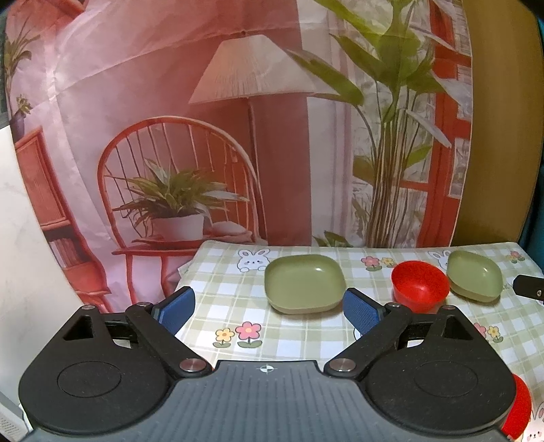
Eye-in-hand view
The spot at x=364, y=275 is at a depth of 0.49 meters.
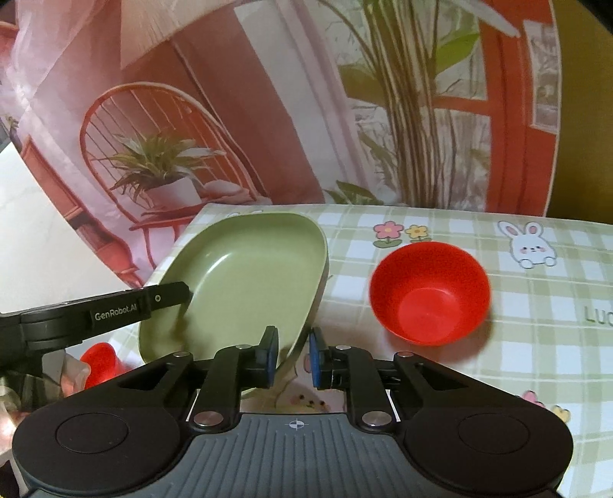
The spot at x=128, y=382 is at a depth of 0.07 meters.
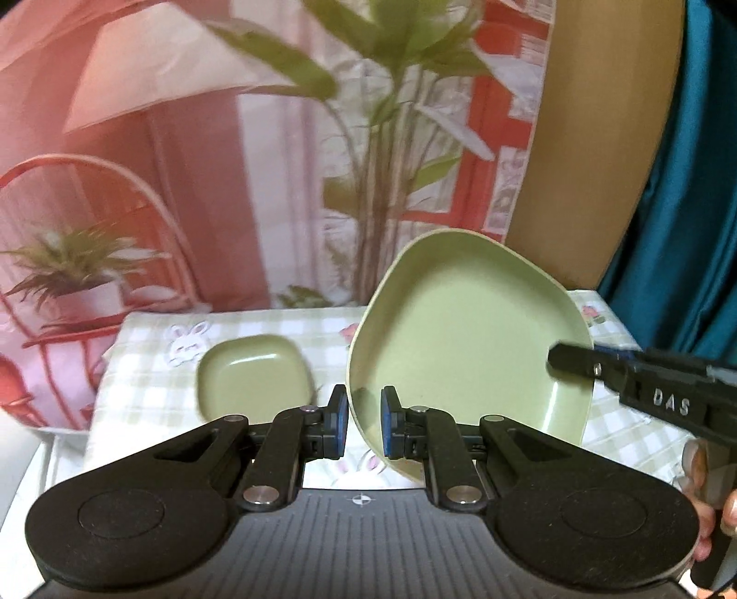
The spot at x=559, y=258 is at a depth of 0.58 meters.
